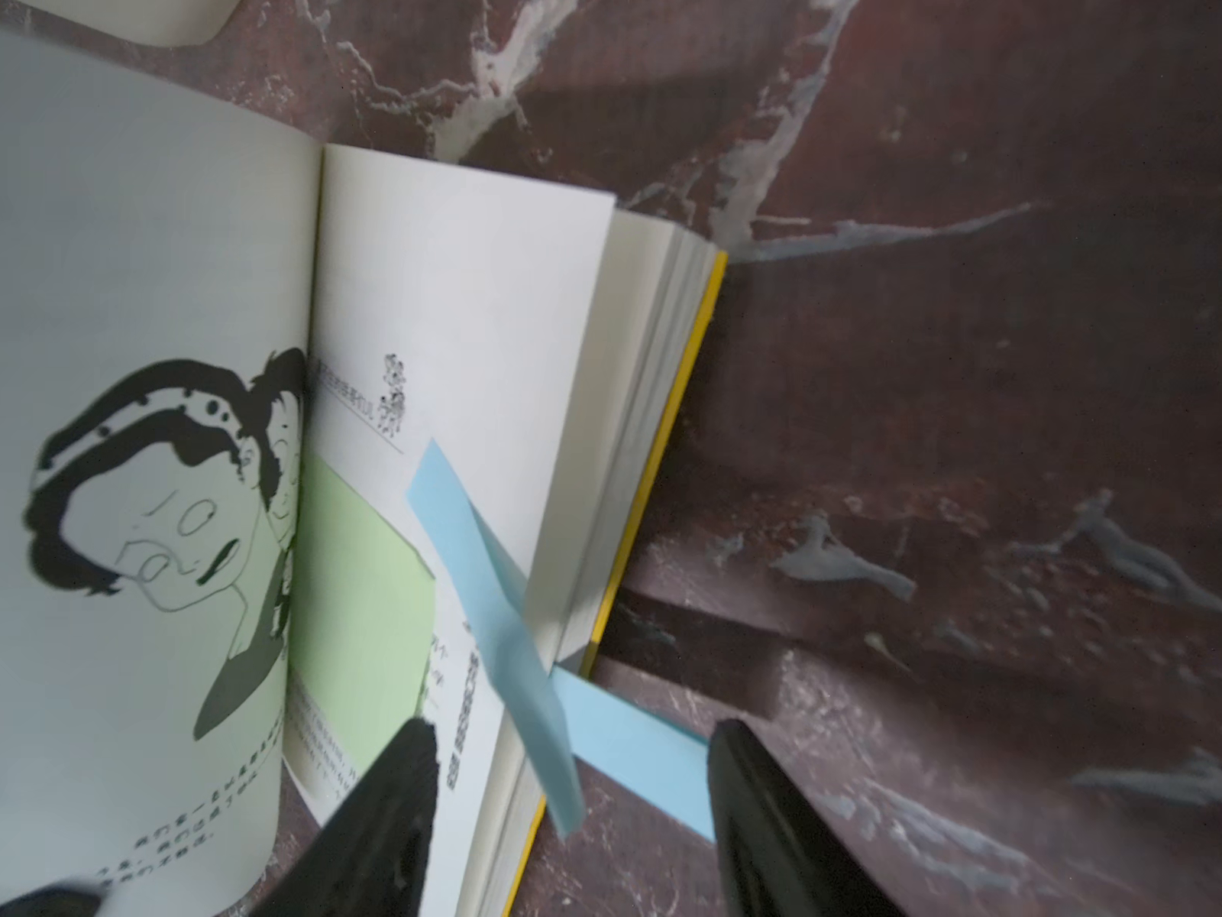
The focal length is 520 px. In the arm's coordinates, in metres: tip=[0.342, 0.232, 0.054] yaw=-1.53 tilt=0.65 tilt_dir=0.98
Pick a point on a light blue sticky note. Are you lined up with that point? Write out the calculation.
Light blue sticky note: pixel (438, 498)
Going straight down, the gripper lands at: (657, 654)
Gap right in the picture ≈ -0.043 m
Gap up in the picture ≈ 0.037 m
Picture right, in the arm's axes = (cos(yaw), sin(yaw)) = (cos(-1.53), sin(-1.53)) = (0.041, -0.999)
Picture up, in the arm's axes = (-sin(yaw), cos(yaw)) = (0.999, 0.041)
Move = gap right · picture right + gap up · picture up = -0.043 · (0.041, -0.999) + 0.037 · (0.999, 0.041) = (0.035, 0.044) m
Goal = tip + move = (0.342, 0.232) + (0.035, 0.044) = (0.377, 0.276) m
Distance to move = √(0.035² + 0.044²) = 0.056 m
Lined up (within 0.02 m)? 0.056 ≥ 0.02, so no
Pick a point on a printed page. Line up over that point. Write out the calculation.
Printed page: pixel (86, 215)
Going straight down, the gripper lands at: (657, 654)
Gap right in the picture ≈ -0.078 m
Gap up in the picture ≈ 0.089 m
Picture right, in the arm's axes = (cos(yaw), sin(yaw)) = (cos(-1.53), sin(-1.53)) = (0.041, -0.999)
Picture up, in the arm's axes = (-sin(yaw), cos(yaw)) = (0.999, 0.041)
Move = gap right · picture right + gap up · picture up = -0.078 · (0.041, -0.999) + 0.089 · (0.999, 0.041) = (0.086, 0.082) m
Goal = tip + move = (0.342, 0.232) + (0.086, 0.082) = (0.428, 0.314) m
Distance to move = √(0.086² + 0.082²) = 0.119 m
Already lined up (within 0.02 m)? 0.119 ≥ 0.02, so no
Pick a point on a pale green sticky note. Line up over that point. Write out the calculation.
Pale green sticky note: pixel (361, 584)
Going straight down, the gripper lands at: (657, 654)
Gap right in the picture ≈ -0.080 m
Gap up in the picture ≈ 0.009 m
Picture right, in the arm's axes = (cos(yaw), sin(yaw)) = (cos(-1.53), sin(-1.53)) = (0.041, -0.999)
Picture up, in the arm's axes = (-sin(yaw), cos(yaw)) = (0.999, 0.041)
Move = gap right · picture right + gap up · picture up = -0.080 · (0.041, -0.999) + 0.009 · (0.999, 0.041) = (0.006, 0.080) m
Goal = tip + move = (0.342, 0.232) + (0.006, 0.080) = (0.348, 0.312) m
Distance to move = √(0.006² + 0.080²) = 0.080 m
Already lined up (within 0.02 m)? 0.080 ≥ 0.02, so no
